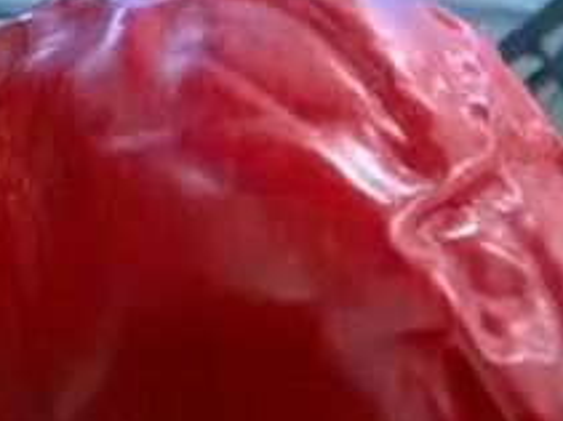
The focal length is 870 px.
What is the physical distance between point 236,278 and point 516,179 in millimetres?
28

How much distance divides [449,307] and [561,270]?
0.045ft

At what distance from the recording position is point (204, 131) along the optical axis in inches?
2.56

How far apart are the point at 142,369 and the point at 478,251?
0.03m

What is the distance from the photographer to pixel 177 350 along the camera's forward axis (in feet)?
0.20

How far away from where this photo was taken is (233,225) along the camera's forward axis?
0.06 m

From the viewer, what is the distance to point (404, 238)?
0.07 meters

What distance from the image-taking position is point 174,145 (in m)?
0.06

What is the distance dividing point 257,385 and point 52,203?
0.02 meters

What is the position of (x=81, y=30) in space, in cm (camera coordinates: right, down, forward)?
(-1.7, -1.6, 7.3)

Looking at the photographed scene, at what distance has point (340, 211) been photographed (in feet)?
0.21

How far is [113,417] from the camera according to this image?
60 millimetres

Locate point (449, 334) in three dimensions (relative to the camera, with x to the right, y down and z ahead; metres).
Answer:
(0.012, 0.009, 0.065)

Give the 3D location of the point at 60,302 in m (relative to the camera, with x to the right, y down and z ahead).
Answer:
(-0.016, 0.007, 0.061)

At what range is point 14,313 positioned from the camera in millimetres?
62

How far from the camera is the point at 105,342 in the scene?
60 mm

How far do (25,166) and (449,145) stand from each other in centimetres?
3.4
